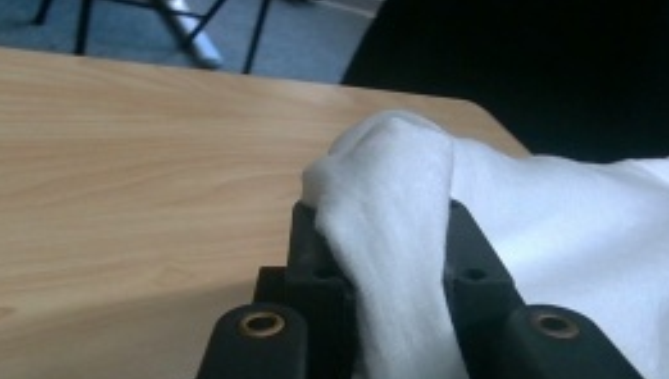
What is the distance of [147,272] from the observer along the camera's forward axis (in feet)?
0.881

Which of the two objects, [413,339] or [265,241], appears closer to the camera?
[413,339]

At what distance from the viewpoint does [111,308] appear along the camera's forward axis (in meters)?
0.244

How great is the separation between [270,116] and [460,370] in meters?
0.376

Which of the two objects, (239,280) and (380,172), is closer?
(380,172)

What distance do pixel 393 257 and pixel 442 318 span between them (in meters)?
0.012

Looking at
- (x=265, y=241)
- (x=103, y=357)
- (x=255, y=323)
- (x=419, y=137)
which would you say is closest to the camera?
(x=255, y=323)

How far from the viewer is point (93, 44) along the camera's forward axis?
1.559 metres

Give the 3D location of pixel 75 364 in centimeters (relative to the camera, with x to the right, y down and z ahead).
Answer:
(-10.4, 7.0, 21.7)

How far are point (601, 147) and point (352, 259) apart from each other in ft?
4.117

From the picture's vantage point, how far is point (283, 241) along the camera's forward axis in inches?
13.09

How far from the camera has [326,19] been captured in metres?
2.630

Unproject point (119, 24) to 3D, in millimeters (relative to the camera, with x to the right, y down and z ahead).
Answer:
(-659, -504, 1714)

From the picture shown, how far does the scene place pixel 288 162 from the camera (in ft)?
1.317

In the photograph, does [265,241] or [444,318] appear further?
[265,241]

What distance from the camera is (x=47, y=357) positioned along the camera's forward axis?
214 mm

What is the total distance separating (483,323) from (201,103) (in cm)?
36.0

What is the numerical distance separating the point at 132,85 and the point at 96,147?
8.1cm

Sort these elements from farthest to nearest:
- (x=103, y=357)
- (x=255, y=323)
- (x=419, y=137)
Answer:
1. (x=103, y=357)
2. (x=419, y=137)
3. (x=255, y=323)

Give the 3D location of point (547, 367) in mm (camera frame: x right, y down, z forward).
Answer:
(25, 21, 65)

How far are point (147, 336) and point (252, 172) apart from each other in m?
0.154

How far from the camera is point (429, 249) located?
9.0 cm

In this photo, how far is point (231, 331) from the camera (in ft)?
0.238
